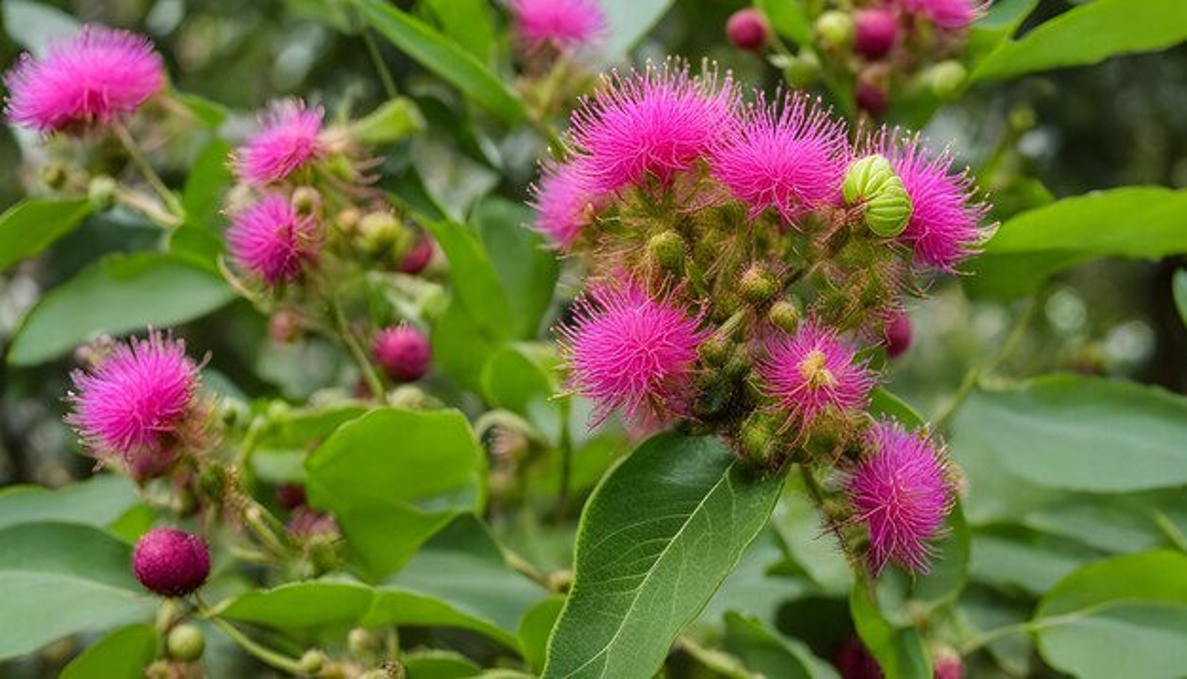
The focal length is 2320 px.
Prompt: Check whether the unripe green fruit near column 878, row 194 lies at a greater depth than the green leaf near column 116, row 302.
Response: No.

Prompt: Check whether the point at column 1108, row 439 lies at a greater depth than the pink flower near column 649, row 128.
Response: Yes.

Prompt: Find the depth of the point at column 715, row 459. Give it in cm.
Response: 34.5

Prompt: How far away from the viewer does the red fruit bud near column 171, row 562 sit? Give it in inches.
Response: 14.7

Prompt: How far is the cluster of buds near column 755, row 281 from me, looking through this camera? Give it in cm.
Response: 33.3

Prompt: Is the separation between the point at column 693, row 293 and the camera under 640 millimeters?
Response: Yes.

